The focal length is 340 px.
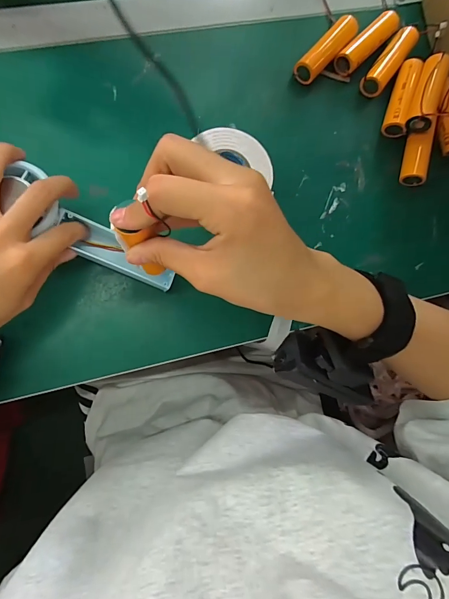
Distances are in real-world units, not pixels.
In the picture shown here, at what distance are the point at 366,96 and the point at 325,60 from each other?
55 millimetres

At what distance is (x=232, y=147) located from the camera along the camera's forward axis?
0.29 meters

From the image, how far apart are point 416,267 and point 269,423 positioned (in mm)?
202

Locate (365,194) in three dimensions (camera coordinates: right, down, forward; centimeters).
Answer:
(13.3, -10.1, 33.4)

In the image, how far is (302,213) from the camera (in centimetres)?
32.1

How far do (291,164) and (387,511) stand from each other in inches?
10.87

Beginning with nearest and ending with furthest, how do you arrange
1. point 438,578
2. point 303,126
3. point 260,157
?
point 438,578 < point 260,157 < point 303,126

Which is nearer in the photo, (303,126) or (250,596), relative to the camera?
(250,596)

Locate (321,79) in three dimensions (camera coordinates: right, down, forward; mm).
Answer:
(94, -219, 336)

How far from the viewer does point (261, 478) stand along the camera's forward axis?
0.23 metres

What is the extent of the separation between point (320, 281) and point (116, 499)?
0.783ft

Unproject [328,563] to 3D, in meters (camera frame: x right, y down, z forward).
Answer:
(0.055, 0.143, 0.194)

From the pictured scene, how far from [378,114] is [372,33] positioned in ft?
0.24

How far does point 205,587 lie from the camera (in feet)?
0.60

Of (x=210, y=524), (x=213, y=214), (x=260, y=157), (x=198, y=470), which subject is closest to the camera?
(x=213, y=214)

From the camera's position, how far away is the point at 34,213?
0.21 meters

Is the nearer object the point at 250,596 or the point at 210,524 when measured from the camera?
the point at 250,596

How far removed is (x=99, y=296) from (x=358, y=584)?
248 millimetres

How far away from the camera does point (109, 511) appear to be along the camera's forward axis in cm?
26.5

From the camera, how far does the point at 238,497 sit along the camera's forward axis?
0.22 metres

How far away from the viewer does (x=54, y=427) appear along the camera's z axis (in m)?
0.93

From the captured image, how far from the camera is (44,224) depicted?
0.733 feet

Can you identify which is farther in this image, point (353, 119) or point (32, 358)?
point (353, 119)
